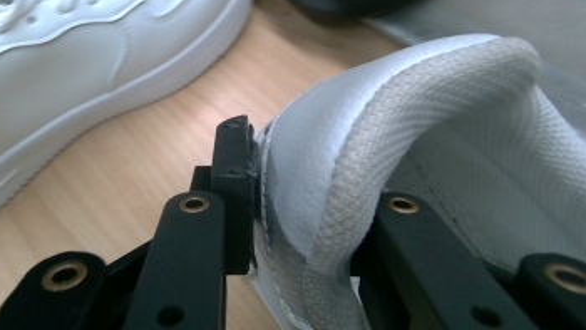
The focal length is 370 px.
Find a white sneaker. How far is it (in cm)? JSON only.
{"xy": [446, 101], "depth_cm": 7.7}
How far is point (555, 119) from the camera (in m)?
0.089
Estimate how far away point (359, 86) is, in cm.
7.7
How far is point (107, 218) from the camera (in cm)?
21.3
